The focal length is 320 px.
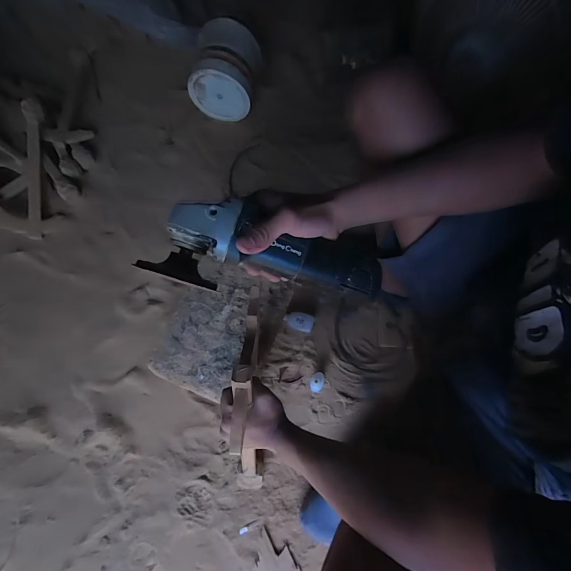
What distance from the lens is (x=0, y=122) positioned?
0.922 meters

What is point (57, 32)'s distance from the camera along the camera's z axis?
40.15 inches

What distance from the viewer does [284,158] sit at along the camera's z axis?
0.988 meters

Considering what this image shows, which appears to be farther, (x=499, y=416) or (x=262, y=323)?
(x=262, y=323)

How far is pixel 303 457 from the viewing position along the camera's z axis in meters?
0.384

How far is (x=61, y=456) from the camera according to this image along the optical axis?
0.719 m

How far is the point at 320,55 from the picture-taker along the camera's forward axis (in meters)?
1.053

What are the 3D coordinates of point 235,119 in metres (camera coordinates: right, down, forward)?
(-0.153, -0.514, 1.032)

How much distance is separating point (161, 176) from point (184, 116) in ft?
0.757

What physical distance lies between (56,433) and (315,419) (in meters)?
0.579

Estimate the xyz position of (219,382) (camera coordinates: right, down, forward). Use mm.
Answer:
(-123, 183, 605)

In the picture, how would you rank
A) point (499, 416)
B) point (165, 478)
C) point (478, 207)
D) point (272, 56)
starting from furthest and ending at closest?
1. point (272, 56)
2. point (165, 478)
3. point (478, 207)
4. point (499, 416)

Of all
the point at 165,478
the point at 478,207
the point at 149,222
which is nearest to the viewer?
the point at 478,207

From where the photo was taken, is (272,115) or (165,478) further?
(272,115)

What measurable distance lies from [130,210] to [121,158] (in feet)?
0.629

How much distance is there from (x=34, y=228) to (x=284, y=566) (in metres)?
1.007

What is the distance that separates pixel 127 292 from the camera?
862 mm

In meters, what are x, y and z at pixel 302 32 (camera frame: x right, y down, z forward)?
(0.055, -0.776, 1.023)

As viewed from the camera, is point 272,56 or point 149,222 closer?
point 149,222

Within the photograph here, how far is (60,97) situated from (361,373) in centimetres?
123.9

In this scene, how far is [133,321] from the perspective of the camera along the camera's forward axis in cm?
81.9

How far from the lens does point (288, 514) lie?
25.64 inches

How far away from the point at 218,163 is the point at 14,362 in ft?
2.393
